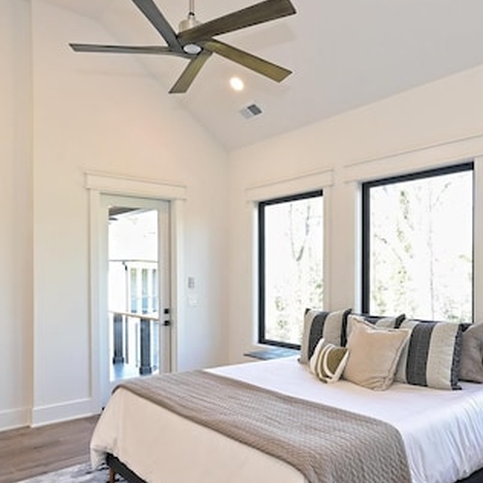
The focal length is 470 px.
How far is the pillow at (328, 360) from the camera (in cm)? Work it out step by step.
Edge pixels: (334, 344), (320, 381)
Actual size ≈ 27.8 cm
Apparent size = √((334 − 320)² + (381 − 344)²) = 40 px
Depth = focal length × actual size / apparent size = 470 × 27.8 / 40 = 326.6 cm
